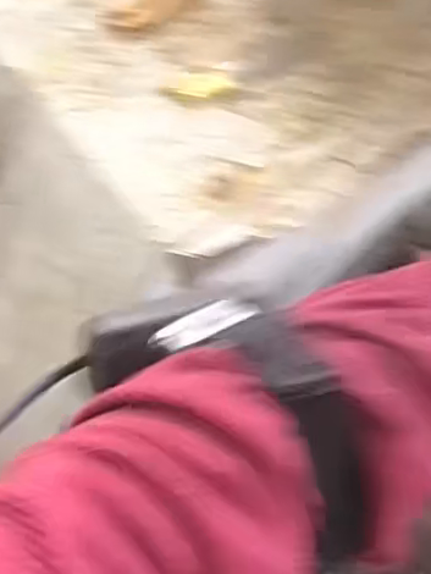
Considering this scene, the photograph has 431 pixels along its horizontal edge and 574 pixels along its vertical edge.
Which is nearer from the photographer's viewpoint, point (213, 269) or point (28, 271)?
point (213, 269)

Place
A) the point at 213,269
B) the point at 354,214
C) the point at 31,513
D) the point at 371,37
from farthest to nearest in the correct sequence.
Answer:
the point at 371,37 > the point at 354,214 > the point at 213,269 > the point at 31,513

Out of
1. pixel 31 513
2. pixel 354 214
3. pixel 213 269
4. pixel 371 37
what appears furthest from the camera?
pixel 371 37

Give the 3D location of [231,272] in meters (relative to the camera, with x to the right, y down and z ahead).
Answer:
(0.009, -0.009, 0.438)

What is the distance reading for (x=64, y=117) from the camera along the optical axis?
0.489 metres

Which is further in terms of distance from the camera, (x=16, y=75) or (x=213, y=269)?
(x=16, y=75)

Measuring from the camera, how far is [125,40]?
54.0 cm

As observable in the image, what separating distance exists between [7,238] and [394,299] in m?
0.362

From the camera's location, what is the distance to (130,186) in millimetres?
459

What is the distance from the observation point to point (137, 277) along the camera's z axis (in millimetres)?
444

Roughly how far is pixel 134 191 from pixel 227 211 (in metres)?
0.059

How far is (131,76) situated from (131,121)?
50 millimetres

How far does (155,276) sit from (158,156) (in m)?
0.084

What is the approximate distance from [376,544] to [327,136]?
330 millimetres

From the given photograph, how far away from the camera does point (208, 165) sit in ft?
1.550

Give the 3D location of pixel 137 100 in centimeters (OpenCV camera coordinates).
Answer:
(-5.4, -12.8, 50.4)

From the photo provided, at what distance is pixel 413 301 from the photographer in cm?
23.3

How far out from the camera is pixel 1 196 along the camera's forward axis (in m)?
0.534

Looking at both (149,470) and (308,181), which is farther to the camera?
(308,181)

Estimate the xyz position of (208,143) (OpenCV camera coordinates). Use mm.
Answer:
(-5, -94, 482)

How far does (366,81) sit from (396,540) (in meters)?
0.391

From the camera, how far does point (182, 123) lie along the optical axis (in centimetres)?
49.1

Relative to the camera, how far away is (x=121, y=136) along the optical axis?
0.480 metres
